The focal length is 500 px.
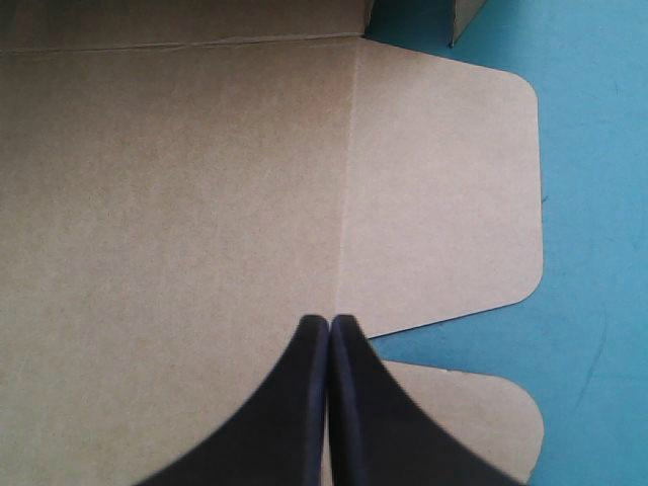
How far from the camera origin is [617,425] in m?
0.214

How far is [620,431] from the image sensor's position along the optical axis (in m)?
0.213

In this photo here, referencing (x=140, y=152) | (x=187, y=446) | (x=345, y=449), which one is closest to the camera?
(x=345, y=449)

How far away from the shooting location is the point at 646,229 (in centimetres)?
23.4

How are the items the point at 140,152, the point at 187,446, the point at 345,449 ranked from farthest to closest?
1. the point at 140,152
2. the point at 187,446
3. the point at 345,449

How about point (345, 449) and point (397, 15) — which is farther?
point (397, 15)

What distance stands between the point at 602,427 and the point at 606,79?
0.554 feet

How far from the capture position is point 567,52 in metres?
0.268

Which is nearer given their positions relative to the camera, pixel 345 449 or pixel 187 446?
pixel 345 449

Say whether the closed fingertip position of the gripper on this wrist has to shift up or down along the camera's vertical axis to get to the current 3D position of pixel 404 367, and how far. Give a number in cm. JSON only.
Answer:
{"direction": "down", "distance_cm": 3.7}

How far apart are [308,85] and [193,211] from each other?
9.8 centimetres

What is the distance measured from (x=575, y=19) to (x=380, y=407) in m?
0.269

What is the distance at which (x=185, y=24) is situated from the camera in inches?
12.66

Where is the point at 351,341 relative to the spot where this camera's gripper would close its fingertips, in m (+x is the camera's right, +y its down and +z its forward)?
(0.005, -0.007, -0.020)

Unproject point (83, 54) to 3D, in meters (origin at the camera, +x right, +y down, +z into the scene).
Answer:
(-0.156, -0.108, 0.330)

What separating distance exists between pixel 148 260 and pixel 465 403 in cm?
17.9

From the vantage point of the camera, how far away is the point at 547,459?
8.46 inches

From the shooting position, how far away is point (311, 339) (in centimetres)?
10.3

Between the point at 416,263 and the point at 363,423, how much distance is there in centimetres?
17.9

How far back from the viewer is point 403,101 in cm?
27.7

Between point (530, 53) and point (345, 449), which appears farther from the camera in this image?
point (530, 53)

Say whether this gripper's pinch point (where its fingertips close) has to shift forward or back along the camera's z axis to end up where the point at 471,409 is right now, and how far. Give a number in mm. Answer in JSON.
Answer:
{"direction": "forward", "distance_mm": 103}

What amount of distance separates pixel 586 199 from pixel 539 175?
0.96 inches

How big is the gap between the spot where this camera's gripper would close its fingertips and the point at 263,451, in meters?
0.057

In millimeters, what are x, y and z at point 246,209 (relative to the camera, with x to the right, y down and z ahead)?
(-42, -6, 276)

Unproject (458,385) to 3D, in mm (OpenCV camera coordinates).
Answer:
(62, 76, 229)

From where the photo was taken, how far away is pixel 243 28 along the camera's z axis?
31.2cm
